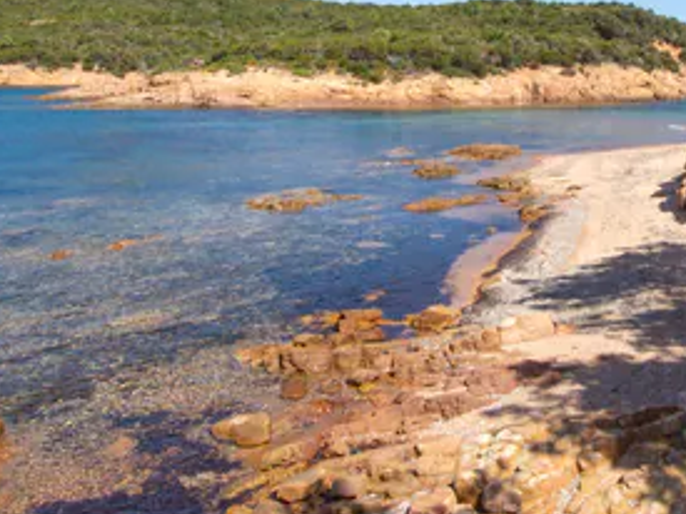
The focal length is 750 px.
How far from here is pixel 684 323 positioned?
9530 millimetres

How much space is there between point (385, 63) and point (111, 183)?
136ft

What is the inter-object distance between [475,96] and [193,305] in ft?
171

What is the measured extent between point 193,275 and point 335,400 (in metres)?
6.60

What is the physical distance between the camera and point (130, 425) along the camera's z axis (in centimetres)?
918

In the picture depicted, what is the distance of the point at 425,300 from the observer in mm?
12798

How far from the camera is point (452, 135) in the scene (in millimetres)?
39401

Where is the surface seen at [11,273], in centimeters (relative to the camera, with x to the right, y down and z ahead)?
(-575, 10, 1599)

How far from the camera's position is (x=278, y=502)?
708cm

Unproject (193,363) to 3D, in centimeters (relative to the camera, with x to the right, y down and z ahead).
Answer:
(-174, 127, 1082)

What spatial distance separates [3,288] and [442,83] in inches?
1993

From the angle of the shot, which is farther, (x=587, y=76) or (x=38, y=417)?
(x=587, y=76)

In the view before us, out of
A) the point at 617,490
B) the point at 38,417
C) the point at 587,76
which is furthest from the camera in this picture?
the point at 587,76

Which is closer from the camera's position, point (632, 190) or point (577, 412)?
point (577, 412)

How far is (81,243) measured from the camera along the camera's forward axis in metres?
18.2

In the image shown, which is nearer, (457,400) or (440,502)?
(440,502)

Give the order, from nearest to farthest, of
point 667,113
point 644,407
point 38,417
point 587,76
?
point 644,407
point 38,417
point 667,113
point 587,76

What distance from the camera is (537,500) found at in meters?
6.12

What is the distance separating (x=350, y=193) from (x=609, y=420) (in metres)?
16.8

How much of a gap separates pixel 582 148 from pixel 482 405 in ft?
88.2

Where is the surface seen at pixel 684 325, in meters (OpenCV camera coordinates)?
(4.55, 0.96, 9.45)

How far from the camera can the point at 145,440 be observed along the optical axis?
882 centimetres

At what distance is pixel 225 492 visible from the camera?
25.0 ft
